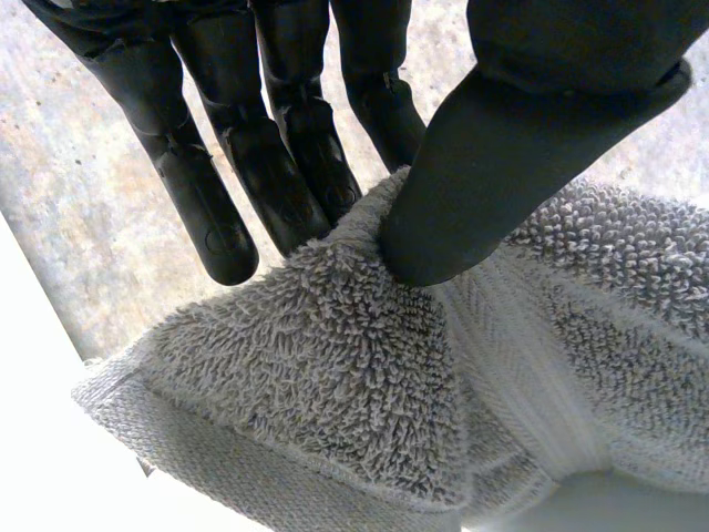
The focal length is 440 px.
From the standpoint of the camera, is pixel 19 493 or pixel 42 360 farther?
pixel 42 360

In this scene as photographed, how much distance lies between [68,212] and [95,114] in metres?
0.148

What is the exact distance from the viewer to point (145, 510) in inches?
22.18

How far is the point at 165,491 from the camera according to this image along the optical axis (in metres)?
0.588

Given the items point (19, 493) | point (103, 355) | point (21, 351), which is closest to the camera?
point (19, 493)

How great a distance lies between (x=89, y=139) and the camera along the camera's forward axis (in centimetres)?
62.9

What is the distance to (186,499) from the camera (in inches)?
21.20

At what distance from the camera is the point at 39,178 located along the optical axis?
2.038 feet

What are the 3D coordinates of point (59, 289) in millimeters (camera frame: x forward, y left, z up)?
(639, 440, -30)

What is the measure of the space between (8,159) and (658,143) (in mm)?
1097

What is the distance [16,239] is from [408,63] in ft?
2.151

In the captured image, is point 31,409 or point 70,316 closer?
point 31,409

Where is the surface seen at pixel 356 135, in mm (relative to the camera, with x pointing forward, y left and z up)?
(707, -1, 218)

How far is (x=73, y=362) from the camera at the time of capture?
0.622 m

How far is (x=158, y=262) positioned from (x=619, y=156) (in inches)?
32.87

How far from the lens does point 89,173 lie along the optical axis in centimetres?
63.3

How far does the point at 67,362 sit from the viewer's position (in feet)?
1.996

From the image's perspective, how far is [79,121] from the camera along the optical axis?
0.624 meters

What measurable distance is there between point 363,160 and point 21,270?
52.9 centimetres

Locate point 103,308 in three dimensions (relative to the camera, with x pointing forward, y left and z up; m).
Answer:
(0.654, 0.382, -0.059)

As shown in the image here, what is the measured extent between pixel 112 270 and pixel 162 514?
0.348 m

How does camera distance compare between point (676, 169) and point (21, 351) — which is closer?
point (21, 351)

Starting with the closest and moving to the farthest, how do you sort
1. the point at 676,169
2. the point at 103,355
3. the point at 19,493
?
1. the point at 19,493
2. the point at 103,355
3. the point at 676,169
